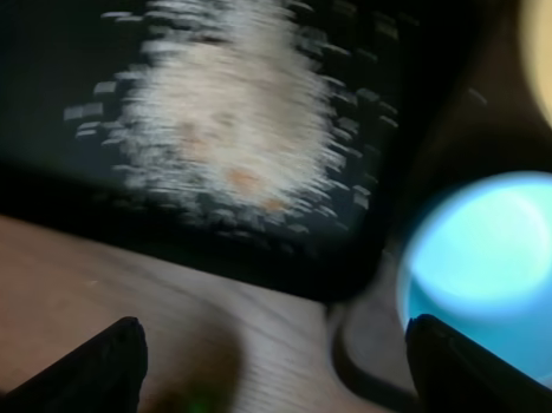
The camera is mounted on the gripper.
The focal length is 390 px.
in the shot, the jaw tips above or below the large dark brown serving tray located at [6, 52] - below
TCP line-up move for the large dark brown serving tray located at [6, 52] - left: 0.155m, up: 0.053m
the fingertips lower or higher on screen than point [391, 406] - higher
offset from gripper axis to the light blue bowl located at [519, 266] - right: 0.156m, down: 0.071m
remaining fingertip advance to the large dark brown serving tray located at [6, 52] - 0.166m
